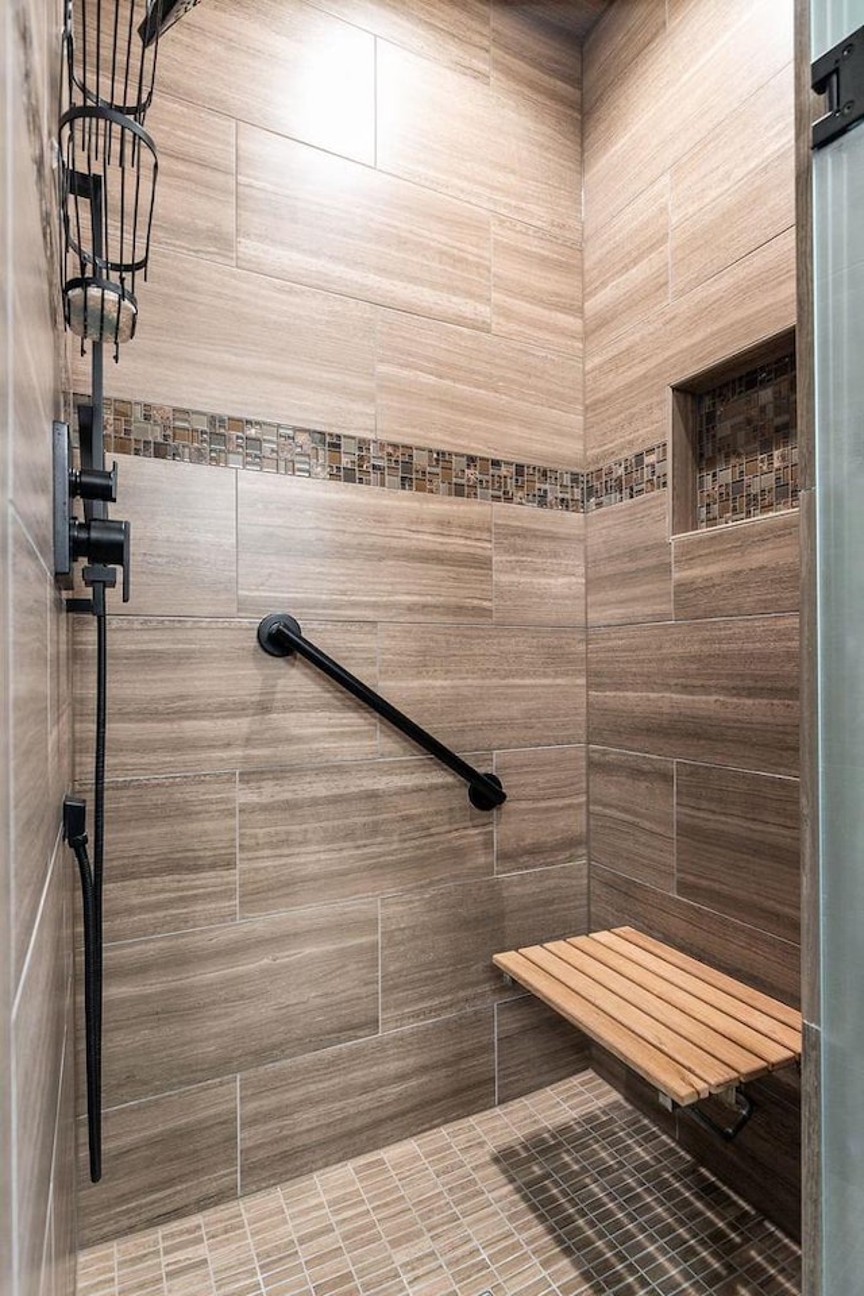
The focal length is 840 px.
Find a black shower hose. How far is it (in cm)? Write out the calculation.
Pixel: (93, 917)
Opposite edges: (93, 1180), (101, 609)
Apparent size = √((101 − 93)² + (1180 − 609)²) = 571 px
Actual size ≈ 82.7 cm
Distance from the camera = focal length × actual size ÷ apparent size = 840 × 82.7 ÷ 571 = 121.7 cm
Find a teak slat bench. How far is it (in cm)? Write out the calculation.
Pixel: (663, 1014)
Opposite edges: (496, 955), (785, 1065)
Apparent size = √((785 − 496)² + (1065 − 955)²) = 309 px
Actual size ≈ 51.1 cm
Distance from the camera = focal length × actual size ÷ apparent size = 840 × 51.1 ÷ 309 = 138.9 cm
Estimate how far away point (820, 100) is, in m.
0.902
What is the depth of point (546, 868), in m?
1.803
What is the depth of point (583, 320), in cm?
187.3
